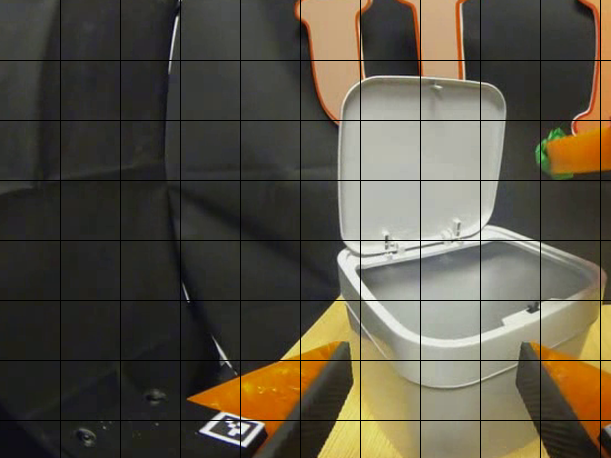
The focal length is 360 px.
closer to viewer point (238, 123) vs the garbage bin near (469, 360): The garbage bin near (469, 360)
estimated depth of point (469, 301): 462mm
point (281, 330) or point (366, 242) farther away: Point (281, 330)
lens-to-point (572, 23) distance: 338mm
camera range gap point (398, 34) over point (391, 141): 138mm
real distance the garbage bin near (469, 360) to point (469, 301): 276mm
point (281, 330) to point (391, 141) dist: 680mm
